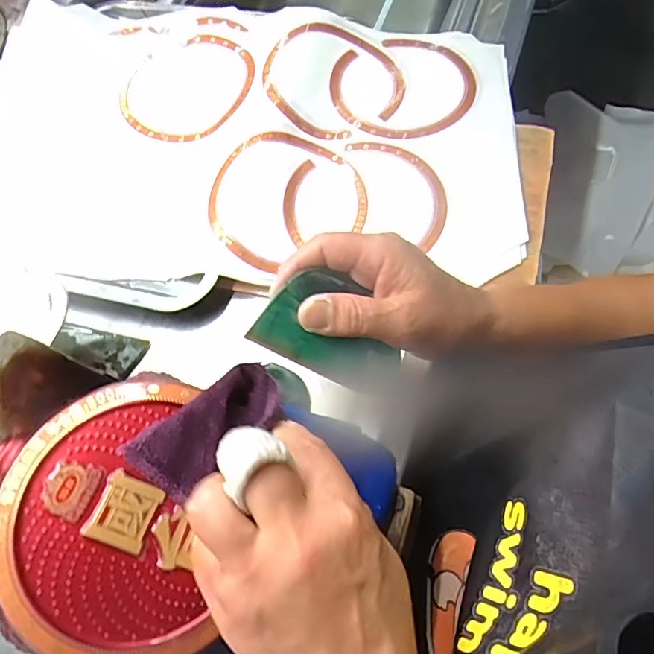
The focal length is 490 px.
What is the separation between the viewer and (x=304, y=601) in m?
0.19

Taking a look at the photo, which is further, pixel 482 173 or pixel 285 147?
pixel 482 173

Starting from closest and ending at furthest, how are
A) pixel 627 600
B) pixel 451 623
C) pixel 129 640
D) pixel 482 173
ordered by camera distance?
pixel 627 600
pixel 129 640
pixel 451 623
pixel 482 173

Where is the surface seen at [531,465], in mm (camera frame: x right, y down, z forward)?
(110, 75, 266)

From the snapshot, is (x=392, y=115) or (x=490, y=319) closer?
(x=490, y=319)

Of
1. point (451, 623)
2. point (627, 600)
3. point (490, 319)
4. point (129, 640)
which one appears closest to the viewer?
point (627, 600)

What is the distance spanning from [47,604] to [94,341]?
22.6 centimetres

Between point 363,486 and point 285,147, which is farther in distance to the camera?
point 285,147

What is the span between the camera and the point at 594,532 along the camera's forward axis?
217mm

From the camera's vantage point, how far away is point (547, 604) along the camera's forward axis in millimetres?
217

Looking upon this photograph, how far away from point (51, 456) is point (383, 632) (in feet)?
0.56

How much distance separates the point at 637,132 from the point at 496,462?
3.239 ft

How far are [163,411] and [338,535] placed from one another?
113 millimetres

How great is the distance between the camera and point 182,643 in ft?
0.74

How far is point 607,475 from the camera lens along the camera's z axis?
22.5cm

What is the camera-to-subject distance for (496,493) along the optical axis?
11.68 inches

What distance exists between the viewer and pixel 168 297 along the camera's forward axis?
1.318ft

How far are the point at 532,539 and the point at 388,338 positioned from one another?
12.2cm

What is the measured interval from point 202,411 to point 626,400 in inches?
8.05

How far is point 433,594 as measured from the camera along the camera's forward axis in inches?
13.59

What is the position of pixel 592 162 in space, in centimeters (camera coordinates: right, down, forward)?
(49.9, -31.0, 92.8)

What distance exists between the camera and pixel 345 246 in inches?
10.68

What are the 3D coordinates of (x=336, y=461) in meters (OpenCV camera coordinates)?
(0.004, 0.063, 0.232)
